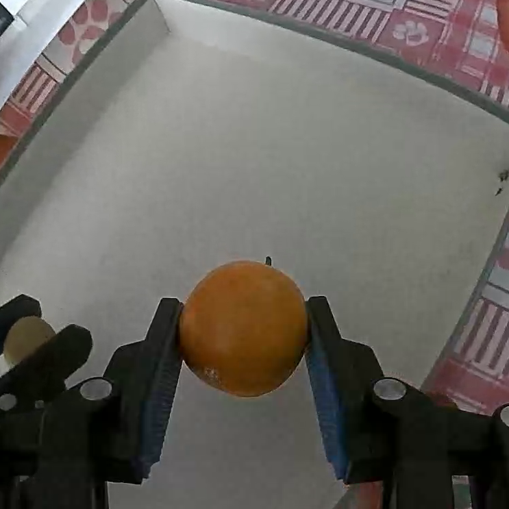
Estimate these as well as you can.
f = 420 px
Input: Any idea how wide the orange at [244, 318] is? (in cm) Digits only.
Output: 3.2
